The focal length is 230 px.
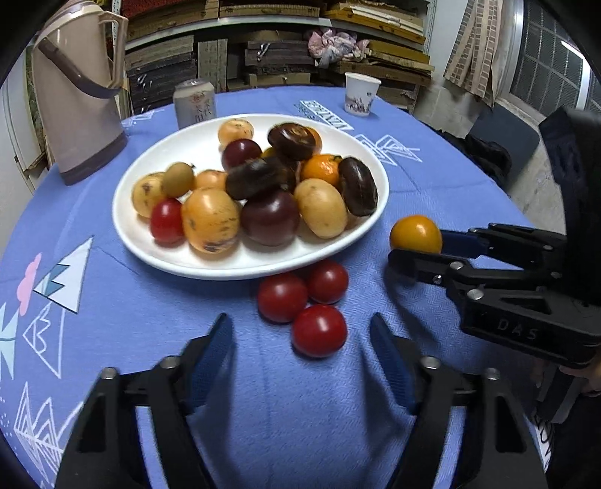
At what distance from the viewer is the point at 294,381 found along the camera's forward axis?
119 mm

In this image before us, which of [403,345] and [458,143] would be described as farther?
[458,143]

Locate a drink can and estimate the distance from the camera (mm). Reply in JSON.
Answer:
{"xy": [195, 103], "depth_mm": 250}

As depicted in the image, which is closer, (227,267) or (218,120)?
(227,267)

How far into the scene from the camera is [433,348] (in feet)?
0.435

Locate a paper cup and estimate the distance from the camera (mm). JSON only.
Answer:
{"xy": [360, 93], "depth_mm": 353}

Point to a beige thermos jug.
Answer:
(78, 105)

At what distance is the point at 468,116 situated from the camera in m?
0.988

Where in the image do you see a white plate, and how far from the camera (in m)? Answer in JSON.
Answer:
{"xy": [126, 226], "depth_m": 0.137}

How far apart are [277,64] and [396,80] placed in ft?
2.495

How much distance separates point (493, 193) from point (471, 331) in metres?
0.338

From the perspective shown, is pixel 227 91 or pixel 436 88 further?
pixel 436 88

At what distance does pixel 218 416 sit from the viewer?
10.1cm

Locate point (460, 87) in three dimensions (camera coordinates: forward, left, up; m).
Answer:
(0.885, -0.992, 1.053)

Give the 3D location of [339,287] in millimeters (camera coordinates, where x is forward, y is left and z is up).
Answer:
(137, -23, -19)

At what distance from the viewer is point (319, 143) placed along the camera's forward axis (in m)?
0.211

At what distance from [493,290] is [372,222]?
0.090 metres

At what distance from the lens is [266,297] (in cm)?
12.4

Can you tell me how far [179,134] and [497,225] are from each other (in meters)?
0.340

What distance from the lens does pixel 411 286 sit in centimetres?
16.3

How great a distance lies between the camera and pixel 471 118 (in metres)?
0.972

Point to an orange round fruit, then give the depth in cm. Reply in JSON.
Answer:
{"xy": [414, 234], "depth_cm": 13.4}
